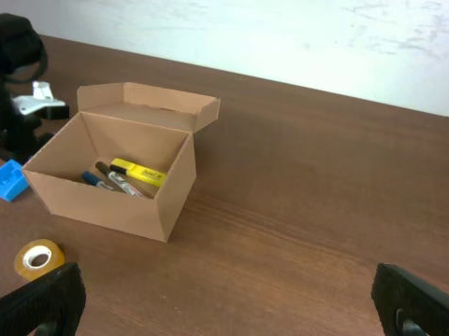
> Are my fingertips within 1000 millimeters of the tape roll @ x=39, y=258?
Yes
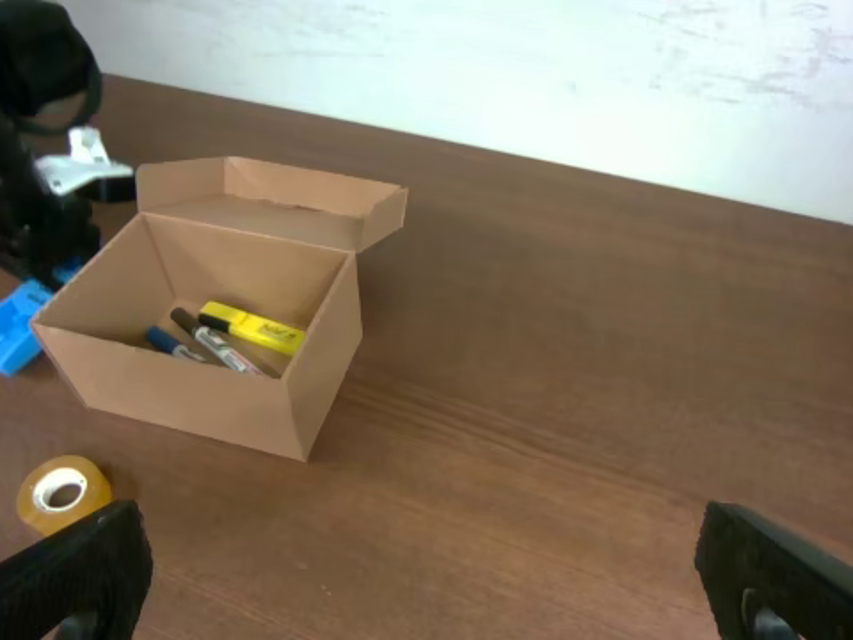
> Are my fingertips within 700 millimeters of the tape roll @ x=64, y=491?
Yes
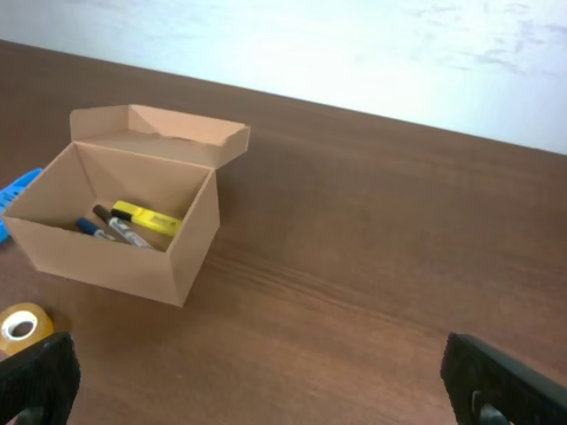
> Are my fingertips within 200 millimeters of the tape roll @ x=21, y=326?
No
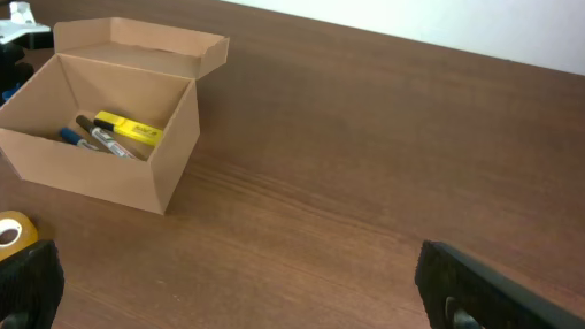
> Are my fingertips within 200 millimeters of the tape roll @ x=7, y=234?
No
